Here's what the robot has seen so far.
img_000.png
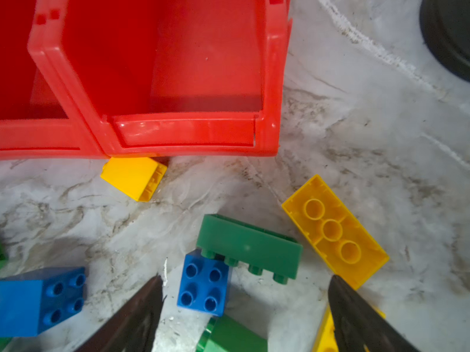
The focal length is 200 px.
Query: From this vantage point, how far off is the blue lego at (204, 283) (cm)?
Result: about 13.3 centimeters
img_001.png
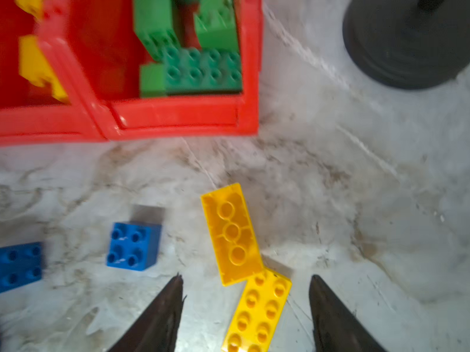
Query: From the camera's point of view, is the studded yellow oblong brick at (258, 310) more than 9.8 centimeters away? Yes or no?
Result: yes
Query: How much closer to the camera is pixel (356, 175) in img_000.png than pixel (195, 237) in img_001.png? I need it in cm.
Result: 2.8 centimeters
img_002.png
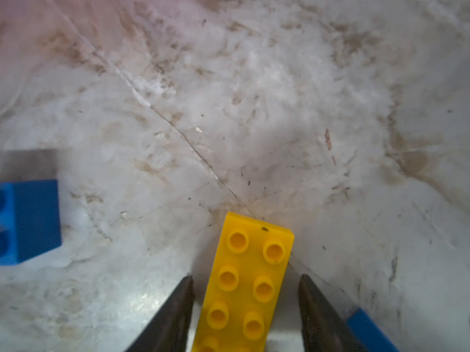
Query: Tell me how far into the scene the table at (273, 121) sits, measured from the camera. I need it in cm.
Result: about 9.3 centimeters
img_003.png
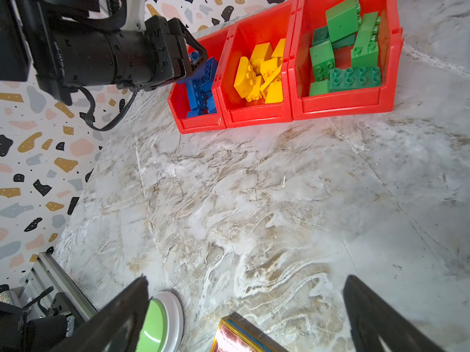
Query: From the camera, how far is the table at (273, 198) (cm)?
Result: about 29.3 centimeters
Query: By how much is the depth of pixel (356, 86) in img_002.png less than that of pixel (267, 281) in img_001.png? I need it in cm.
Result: 6.1 centimeters
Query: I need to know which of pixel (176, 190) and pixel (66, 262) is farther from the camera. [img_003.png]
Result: pixel (66, 262)
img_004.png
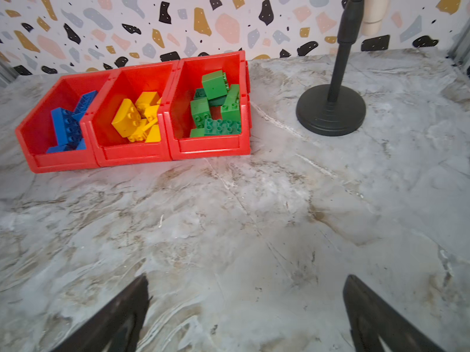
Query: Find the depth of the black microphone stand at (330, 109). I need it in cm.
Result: about 31.8 centimeters
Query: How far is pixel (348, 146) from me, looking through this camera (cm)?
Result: about 29.6 centimeters
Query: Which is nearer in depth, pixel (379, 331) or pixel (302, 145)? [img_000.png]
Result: pixel (379, 331)
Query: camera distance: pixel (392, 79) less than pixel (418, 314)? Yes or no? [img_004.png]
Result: no
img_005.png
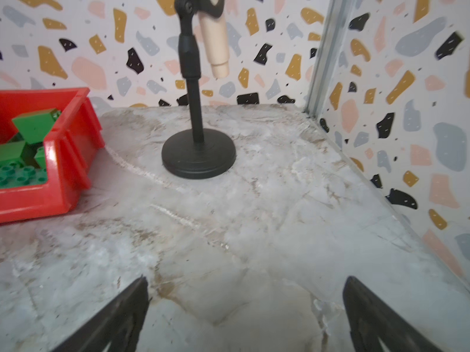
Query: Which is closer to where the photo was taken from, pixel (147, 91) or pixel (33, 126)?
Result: pixel (33, 126)
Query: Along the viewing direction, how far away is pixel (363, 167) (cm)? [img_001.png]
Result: about 16.1 centimeters
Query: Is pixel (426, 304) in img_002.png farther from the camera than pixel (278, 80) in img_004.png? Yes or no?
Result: no
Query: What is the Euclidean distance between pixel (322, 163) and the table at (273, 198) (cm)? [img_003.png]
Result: about 8.5 centimeters
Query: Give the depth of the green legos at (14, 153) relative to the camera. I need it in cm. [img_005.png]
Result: about 25.1 centimeters
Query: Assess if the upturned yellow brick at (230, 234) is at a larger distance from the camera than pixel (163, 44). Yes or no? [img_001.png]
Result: no
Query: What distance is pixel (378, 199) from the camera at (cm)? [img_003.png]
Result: about 22.3 centimeters
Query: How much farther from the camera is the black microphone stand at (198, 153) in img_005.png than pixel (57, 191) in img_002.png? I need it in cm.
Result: 19.0 centimeters
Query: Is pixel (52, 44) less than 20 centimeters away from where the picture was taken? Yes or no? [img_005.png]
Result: no
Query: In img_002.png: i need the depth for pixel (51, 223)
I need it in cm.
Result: about 9.8 centimeters
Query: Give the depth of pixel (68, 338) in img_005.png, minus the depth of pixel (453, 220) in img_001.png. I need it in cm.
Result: -8.3 centimeters
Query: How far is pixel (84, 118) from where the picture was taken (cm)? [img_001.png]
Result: about 15.0 centimeters
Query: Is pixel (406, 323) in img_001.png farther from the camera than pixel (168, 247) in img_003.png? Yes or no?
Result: no
